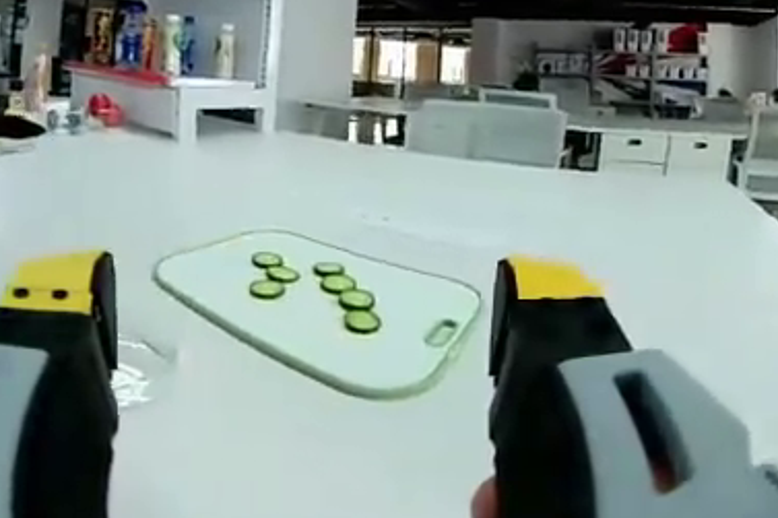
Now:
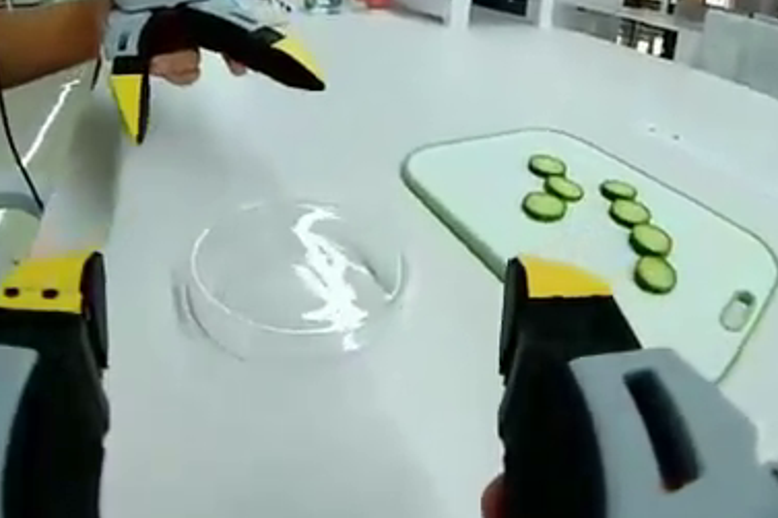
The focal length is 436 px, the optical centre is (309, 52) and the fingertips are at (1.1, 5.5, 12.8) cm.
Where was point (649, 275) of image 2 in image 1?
[356, 323]
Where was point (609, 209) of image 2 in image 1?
[320, 284]
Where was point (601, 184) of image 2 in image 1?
[313, 266]
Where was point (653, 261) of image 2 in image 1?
[359, 313]
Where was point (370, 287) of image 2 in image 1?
[150, 359]
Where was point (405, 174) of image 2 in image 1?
[156, 277]
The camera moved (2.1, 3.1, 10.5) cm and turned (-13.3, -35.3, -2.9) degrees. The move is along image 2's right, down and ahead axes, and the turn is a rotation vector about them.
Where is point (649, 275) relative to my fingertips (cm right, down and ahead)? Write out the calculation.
Match in image 1: (356, 323)
Lens distortion: too large to triangulate
Depth ~ 16.4 cm
Right of the camera ~ 19.0 cm
Down from the camera ~ 12.5 cm
From the fingertips = (right, down, depth) - fingertips = (19.0, 12.5, 16.4) - (1.1, 5.5, 12.8) = (17.9, 7.0, 3.6) cm
Is that point where the fingertips would close? no
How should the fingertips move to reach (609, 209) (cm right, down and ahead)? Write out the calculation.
Match in image 1: (320, 284)
Lens distortion: too large to triangulate
Depth ~ 23.9 cm
Right of the camera ~ 21.1 cm
Down from the camera ~ 11.1 cm
From the fingertips = (right, down, depth) - fingertips = (21.1, 11.1, 23.9) - (1.1, 5.5, 12.8) = (20.0, 5.6, 11.1) cm
Is that point where the fingertips would close? no
